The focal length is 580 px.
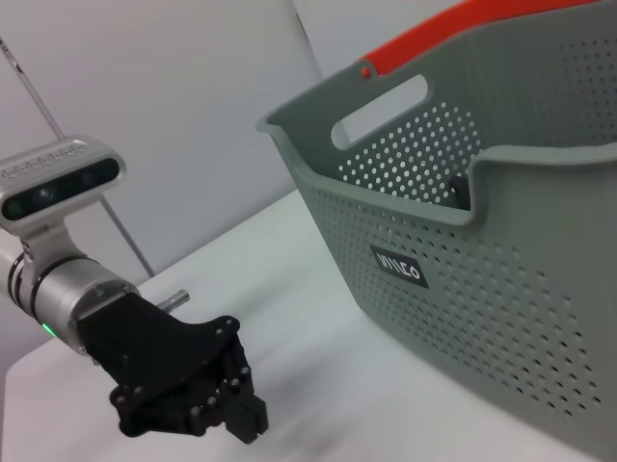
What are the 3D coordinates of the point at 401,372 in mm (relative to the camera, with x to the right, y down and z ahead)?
(66, 106, 444)

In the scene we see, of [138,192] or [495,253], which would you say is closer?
[495,253]

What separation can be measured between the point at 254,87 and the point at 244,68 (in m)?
0.03

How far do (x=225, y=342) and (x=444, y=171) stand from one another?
0.31 m

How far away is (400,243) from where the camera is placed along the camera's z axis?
349 mm

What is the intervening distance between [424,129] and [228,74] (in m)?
0.39

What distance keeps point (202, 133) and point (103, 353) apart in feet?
1.74

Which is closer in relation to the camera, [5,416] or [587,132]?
[587,132]

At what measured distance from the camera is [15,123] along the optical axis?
0.76m

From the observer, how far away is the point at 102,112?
794 mm

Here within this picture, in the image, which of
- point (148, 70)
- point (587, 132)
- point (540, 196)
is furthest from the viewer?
point (148, 70)

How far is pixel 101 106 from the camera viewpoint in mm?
792

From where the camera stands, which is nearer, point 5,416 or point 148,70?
point 5,416

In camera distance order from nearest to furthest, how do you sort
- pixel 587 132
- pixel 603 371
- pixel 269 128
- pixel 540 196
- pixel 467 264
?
pixel 540 196
pixel 603 371
pixel 467 264
pixel 269 128
pixel 587 132

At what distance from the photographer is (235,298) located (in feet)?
2.20

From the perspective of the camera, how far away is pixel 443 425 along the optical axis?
15.09 inches

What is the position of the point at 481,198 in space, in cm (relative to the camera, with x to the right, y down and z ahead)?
(7.1, -1.4, 24.9)

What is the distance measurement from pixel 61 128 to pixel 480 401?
0.64 metres

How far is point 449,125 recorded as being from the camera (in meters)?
0.57

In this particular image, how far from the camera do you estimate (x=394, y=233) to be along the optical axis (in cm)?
34.8

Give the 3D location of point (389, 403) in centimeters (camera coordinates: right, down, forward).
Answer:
(5.4, 12.3, 42.1)

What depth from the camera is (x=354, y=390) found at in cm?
45.0

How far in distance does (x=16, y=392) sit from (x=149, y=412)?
1.524ft
